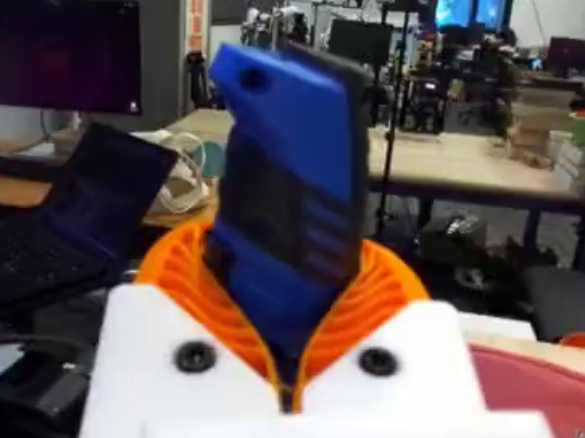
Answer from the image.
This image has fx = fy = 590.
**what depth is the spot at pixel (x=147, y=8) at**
2784 mm

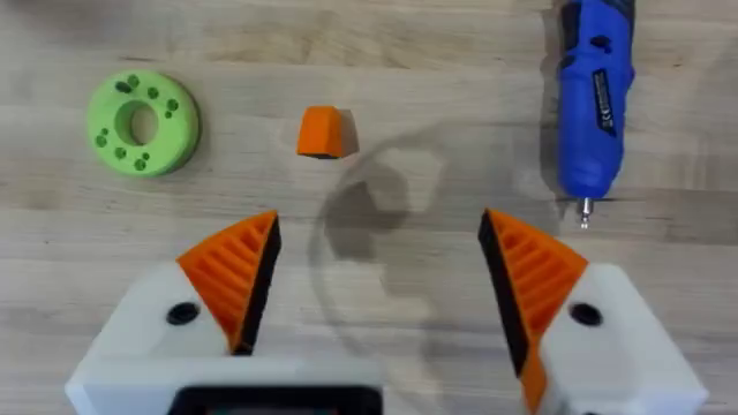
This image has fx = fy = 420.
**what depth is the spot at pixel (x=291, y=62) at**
363 mm

